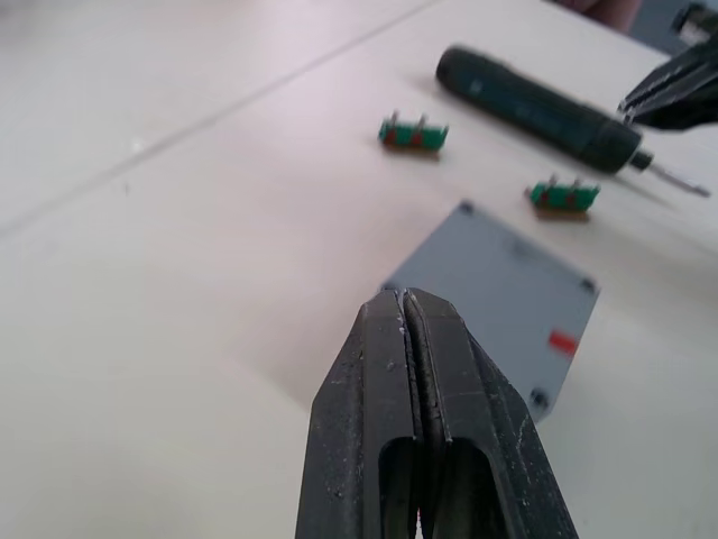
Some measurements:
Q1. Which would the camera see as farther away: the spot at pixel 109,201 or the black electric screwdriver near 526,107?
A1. black electric screwdriver near 526,107

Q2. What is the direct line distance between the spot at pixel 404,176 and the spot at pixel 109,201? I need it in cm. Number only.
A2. 17.7

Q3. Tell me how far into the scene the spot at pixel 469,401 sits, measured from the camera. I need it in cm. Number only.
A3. 6.2

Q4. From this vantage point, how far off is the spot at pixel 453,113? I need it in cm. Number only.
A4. 36.4

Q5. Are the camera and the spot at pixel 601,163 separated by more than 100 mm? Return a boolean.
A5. True

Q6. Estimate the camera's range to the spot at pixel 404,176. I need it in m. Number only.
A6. 0.297

